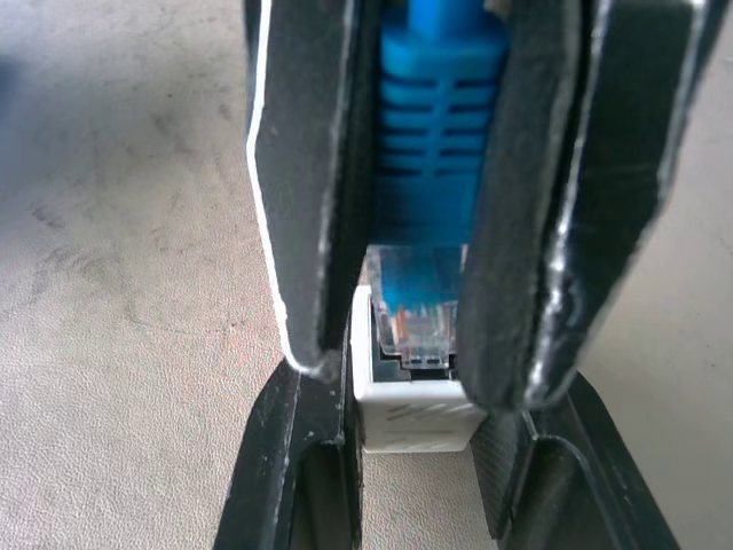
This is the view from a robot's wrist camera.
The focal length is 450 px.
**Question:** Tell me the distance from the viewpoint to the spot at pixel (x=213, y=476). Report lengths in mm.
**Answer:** About 90 mm.

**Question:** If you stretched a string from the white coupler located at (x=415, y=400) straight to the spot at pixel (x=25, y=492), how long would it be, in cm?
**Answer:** It comes to 8.1 cm.

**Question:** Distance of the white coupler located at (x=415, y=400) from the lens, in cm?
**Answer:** 7.2 cm or so.

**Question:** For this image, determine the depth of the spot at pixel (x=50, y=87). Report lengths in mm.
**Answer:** The spot at pixel (x=50, y=87) sits about 150 mm away.

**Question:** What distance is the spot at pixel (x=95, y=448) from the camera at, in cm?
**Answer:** Roughly 9.3 cm.

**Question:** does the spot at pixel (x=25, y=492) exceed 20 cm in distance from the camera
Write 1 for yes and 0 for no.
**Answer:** 0

